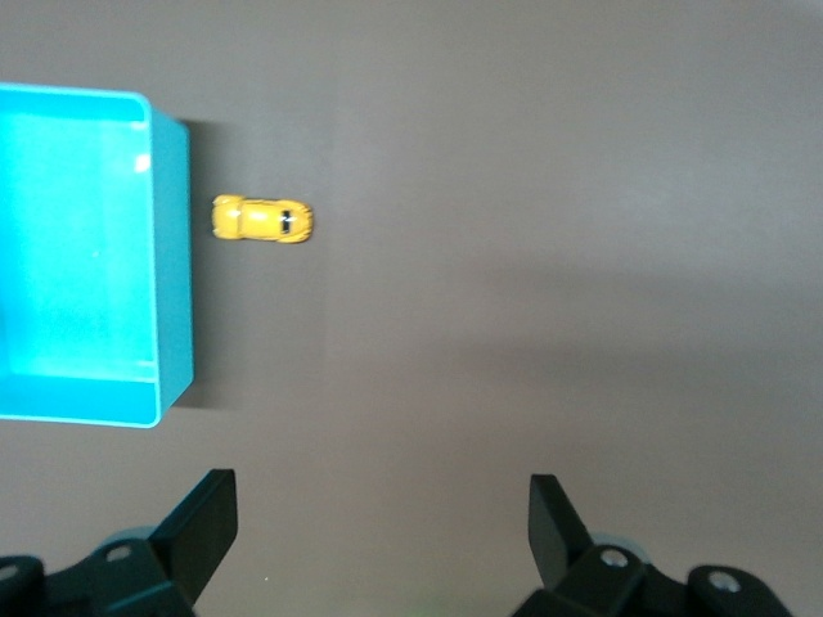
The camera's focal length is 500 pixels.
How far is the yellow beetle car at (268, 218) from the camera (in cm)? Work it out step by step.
Actual size ≈ 10.7 cm
Edge pixels: (212, 215), (311, 221)
Size in pixels = √((311 − 212)² + (221 − 215)²) = 99 px
Distance from the camera = focal length × actual size / size in pixels = 500 × 10.7 / 99 = 54.0 cm
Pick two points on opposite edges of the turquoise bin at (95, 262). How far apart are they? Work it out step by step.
Actual size ≈ 32.3 cm
Edge pixels: (96, 90), (96, 423)
Size in pixels = 423 − 90 = 333 px
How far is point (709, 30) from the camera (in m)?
0.522
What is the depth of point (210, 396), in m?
0.603
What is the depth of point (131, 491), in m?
0.628
